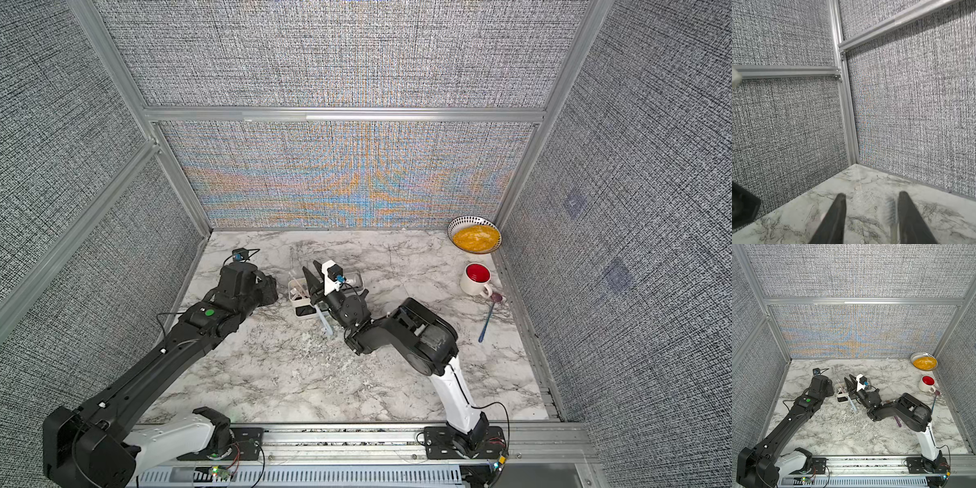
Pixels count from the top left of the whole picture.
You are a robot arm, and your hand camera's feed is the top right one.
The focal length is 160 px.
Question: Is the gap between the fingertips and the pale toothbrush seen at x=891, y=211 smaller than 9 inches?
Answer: No.

